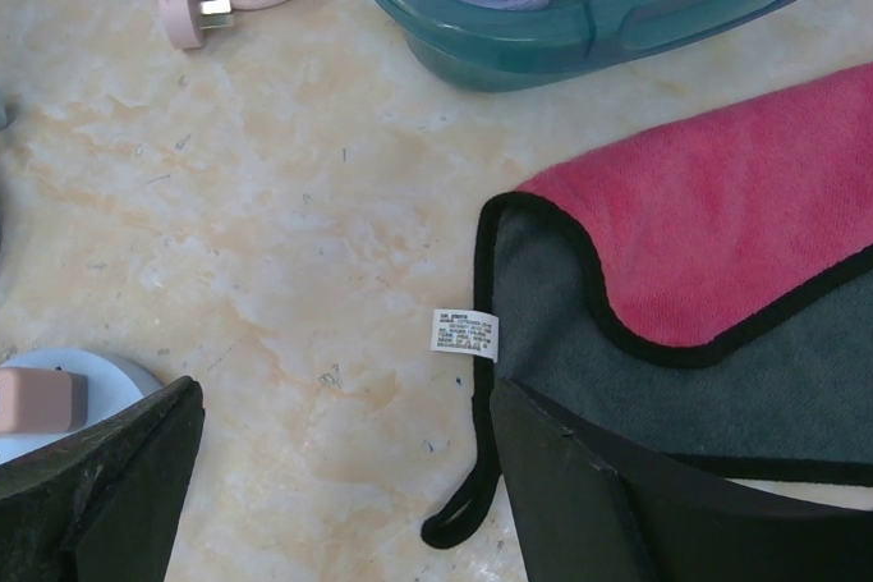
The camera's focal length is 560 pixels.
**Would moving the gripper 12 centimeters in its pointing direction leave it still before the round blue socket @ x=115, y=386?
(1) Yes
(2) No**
2

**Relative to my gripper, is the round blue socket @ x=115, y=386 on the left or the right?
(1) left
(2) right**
1

